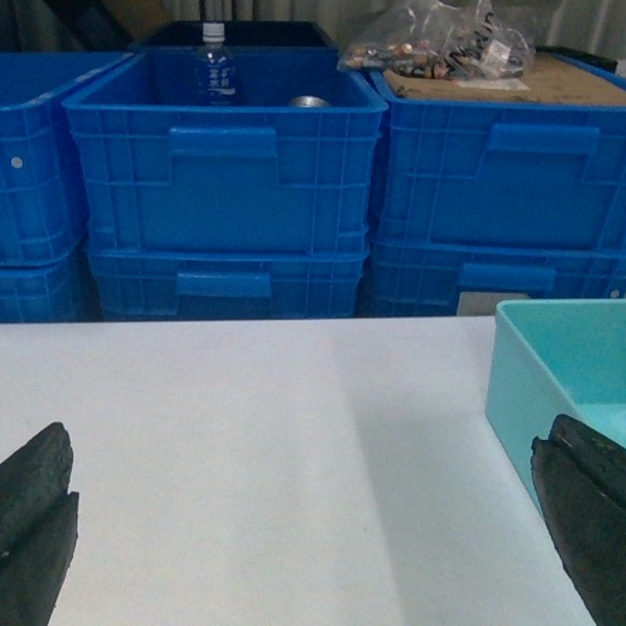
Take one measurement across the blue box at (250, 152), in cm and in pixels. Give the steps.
Actual size ≈ 28.7 cm
Edges: (81, 152), (371, 152)
Size in the image = 371 - 81 = 290 px
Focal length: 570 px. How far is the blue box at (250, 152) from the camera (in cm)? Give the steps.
Depth = focal length × actual size / size in the image = 570 × 28.7 / 290 = 56.4 cm
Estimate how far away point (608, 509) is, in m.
0.084
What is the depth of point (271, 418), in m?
0.471
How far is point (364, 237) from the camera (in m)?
0.624
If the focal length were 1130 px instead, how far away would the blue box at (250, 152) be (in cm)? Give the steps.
Depth = focal length × actual size / size in the image = 1130 × 28.7 / 290 = 111.8 cm
